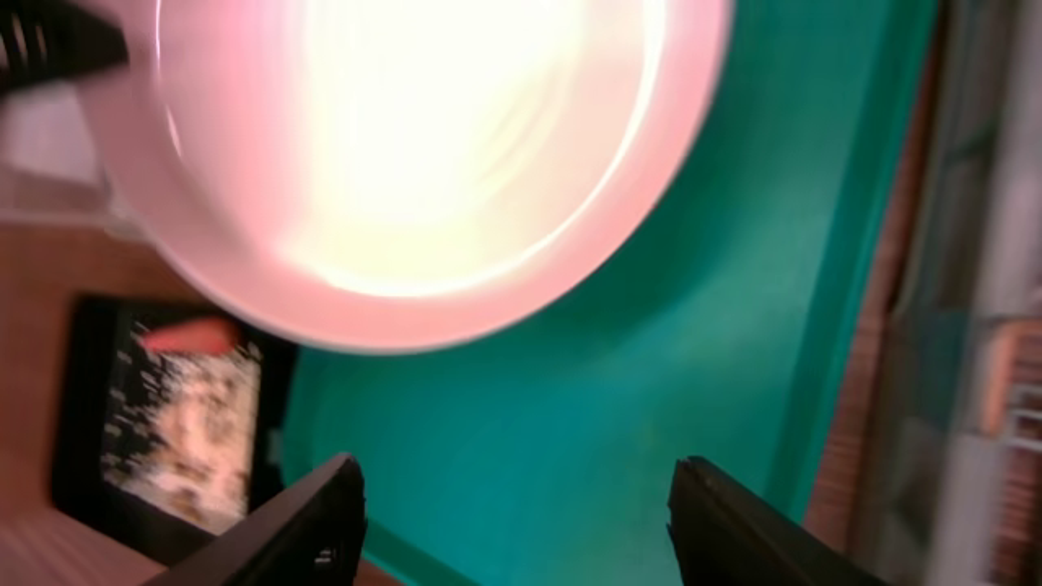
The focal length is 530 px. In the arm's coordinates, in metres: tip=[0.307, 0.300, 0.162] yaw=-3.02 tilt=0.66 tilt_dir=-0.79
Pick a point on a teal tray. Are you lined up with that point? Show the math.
Teal tray: at (518, 433)
Going straight down, the gripper lands at: (677, 391)
Error right in the picture ≈ -0.085 m
Error up in the picture ≈ -0.027 m
Picture right, in the arm's axes = (cos(yaw), sin(yaw)) = (cos(-3.02), sin(-3.02)) = (-0.993, -0.121)
Picture up, in the arm's axes = (-sin(yaw), cos(yaw)) = (0.121, -0.993)
Move = error right × picture right + error up × picture up = -0.085 × (-0.993, -0.121) + (-0.027) × (0.121, -0.993) = (0.081, 0.037) m
Target = tip + move = (0.307, 0.300) + (0.081, 0.037) = (0.388, 0.337) m
Distance to move = √(0.081² + 0.037²) = 0.089 m
Lined up (within 0.02 m)? 0.089 ≥ 0.02, so no
